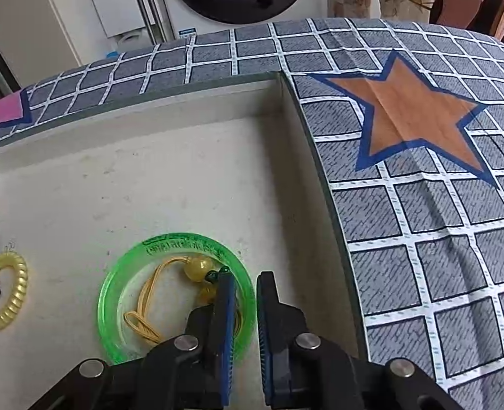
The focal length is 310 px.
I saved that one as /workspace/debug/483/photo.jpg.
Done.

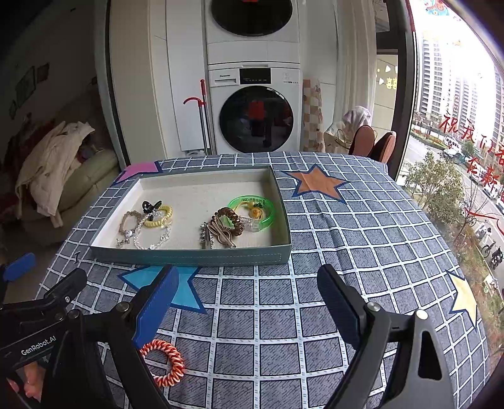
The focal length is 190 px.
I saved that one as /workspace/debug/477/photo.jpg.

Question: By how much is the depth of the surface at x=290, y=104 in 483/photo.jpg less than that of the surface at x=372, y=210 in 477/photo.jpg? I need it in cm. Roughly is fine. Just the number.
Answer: 13

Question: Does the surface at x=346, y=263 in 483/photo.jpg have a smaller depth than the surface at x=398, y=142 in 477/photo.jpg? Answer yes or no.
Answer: Yes.

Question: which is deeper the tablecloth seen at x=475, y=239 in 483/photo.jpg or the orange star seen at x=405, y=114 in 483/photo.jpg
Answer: orange star

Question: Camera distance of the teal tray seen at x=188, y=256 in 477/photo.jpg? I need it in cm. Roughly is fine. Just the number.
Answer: 22

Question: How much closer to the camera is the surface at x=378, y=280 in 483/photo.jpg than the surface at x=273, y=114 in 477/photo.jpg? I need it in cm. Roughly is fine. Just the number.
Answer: 102

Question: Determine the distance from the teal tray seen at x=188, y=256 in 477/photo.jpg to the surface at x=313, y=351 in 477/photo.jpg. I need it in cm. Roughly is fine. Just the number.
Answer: 18

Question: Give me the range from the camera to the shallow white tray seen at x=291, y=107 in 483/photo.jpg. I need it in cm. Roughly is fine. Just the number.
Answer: 18

